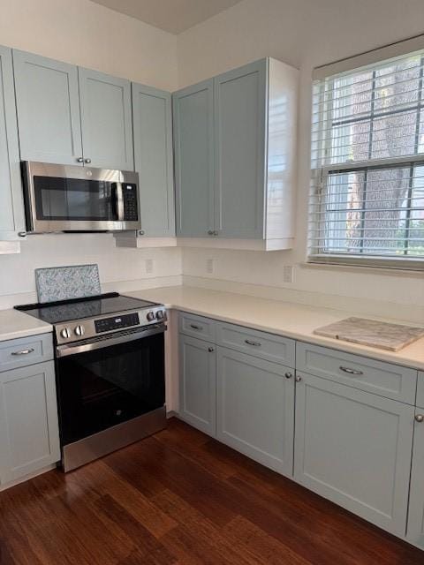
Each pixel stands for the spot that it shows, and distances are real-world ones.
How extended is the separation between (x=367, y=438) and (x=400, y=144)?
60.5 inches

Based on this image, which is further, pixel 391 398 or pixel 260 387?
pixel 260 387

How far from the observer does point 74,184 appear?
244 cm

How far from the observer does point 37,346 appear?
6.98 feet

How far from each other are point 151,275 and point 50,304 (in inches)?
35.4

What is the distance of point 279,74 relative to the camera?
2.37 metres

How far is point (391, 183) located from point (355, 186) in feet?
0.73

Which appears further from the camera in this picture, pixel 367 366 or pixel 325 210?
pixel 325 210

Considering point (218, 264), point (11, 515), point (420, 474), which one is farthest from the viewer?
point (218, 264)

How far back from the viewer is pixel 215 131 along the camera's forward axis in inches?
104

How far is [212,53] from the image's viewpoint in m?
3.02

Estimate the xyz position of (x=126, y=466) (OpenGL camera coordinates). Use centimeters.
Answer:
(-52, -112, -240)

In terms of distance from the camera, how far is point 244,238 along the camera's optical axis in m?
2.57

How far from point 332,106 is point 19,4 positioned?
6.64 ft

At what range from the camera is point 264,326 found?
2.13 metres

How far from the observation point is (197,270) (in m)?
3.41

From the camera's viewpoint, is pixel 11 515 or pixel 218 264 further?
pixel 218 264

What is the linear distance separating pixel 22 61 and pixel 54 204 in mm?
786

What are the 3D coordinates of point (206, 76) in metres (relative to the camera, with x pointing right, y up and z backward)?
(-0.04, 1.61, -3.11)

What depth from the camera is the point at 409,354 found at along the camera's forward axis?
1652 mm

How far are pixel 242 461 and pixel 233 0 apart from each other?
10.1 ft

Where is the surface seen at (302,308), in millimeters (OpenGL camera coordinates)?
(577, -166, -2527)

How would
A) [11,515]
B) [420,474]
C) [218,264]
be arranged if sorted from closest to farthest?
[420,474]
[11,515]
[218,264]
